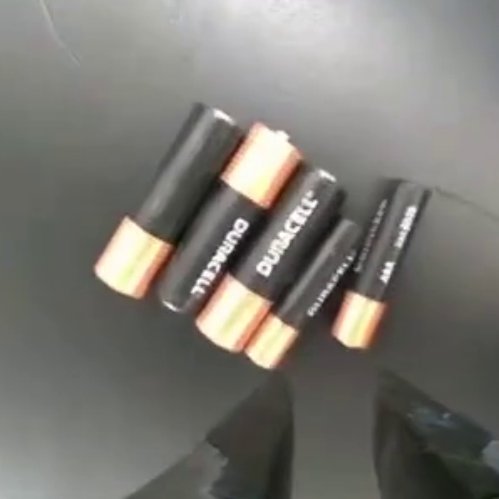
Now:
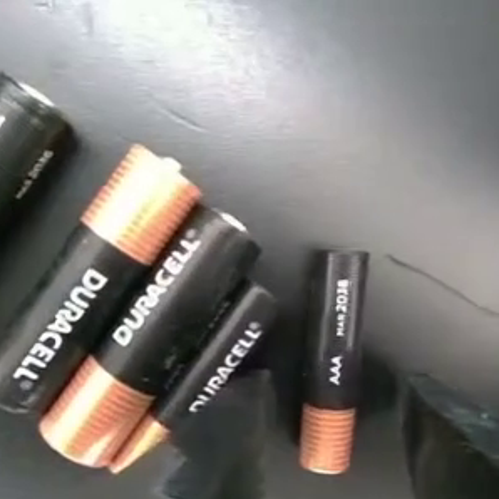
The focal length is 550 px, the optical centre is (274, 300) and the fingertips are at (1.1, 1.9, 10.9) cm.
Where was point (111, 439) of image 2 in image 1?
[244, 331]
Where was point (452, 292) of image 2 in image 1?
[491, 218]
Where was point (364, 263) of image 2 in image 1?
[425, 196]
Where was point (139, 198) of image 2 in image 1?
[261, 162]
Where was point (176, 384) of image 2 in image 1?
[288, 293]
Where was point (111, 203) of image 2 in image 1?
[242, 166]
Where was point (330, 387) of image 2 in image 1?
[378, 283]
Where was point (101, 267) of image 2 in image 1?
[243, 215]
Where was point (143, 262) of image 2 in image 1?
[264, 207]
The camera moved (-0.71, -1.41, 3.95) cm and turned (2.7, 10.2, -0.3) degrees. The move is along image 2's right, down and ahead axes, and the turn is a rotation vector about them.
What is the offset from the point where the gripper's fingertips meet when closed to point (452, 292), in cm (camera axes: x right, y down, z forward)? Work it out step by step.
In image 1: (491, 218)
Lens distortion: small
Without the rotation = (491, 218) rotated by (-2.7, -10.2, 0.3) degrees = (384, 249)
Shift in x = 384 - 452 = -68 px
Pixels from centre = 384 - 274 = 110 px
Depth = (focal length * move right - pixels from centre * move ahead) / shift = (550 * (-0.71) - 110 * 3.95) / (-68) = (-390.5 - 434.5) / (-68) = -825 / (-68) = 12.1 cm
Right of the camera = (x - centre x) * depth / focal length = (452 - 274) * 12.1 / 550 = 3.9 cm
Down from the camera = (y - centre y) * depth / focal length = (292 - 300) * 12.1 / 550 = -0.2 cm
From the fingertips = (right, down, depth) - fingertips = (3.9, -0.2, 12.1) - (1.1, 1.9, 10.9) = (2.8, -2.1, 1.2) cm
Between the fingers? no
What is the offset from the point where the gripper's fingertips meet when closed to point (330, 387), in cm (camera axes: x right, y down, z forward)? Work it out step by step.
In image 1: (378, 283)
Lens distortion: small
Without the rotation = (378, 283) rotated by (-2.7, -10.2, 0.3) degrees = (279, 309)
Shift in y = 309 - 387 = -78 px
Pixels from centre = 309 - 300 = 9 px
Depth = (focal length * move down - pixels from centre * move ahead) / shift = (550 * (-1.41) - 9 * 3.95) / (-78) = (-775.5 - 35.55) / (-78) = -811.05 / (-78) = 10.4 cm
Right of the camera = (x - centre x) * depth / focal length = (330 - 274) * 10.4 / 550 = 1.1 cm
Down from the camera = (y - centre y) * depth / focal length = (387 - 300) * 10.4 / 550 = 1.6 cm
From the fingertips = (right, down, depth) - fingertips = (1.1, 1.6, 10.4) - (1.1, 1.9, 10.9) = (0.0, -0.3, -0.5) cm
Between the fingers? yes
